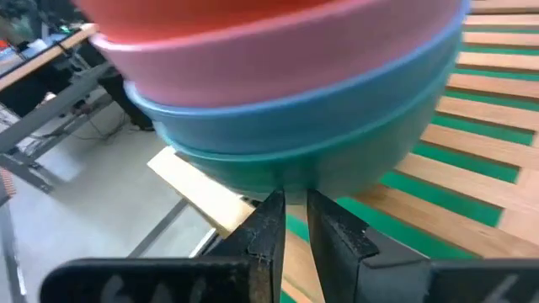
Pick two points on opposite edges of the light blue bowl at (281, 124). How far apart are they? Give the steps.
Actual size ≈ 9.9 cm
Edge pixels: (163, 126), (452, 59)
Apparent size = √((452 − 163)² + (126 − 59)²) = 297 px
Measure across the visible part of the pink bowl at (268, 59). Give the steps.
Actual size ≈ 1.9 cm
Edge pixels: (276, 18), (287, 94)
Apparent size = √((287 − 276)² + (94 − 18)²) = 77 px
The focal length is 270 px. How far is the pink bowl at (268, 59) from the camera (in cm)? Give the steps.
Depth = focal length × actual size ÷ apparent size = 270 × 1.9 ÷ 77 = 6.7 cm
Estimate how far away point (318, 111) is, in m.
0.074
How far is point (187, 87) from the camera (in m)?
0.077
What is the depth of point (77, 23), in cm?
225.7
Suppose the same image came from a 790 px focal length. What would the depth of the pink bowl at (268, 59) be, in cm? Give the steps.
Depth = focal length × actual size ÷ apparent size = 790 × 1.9 ÷ 77 = 19.5 cm
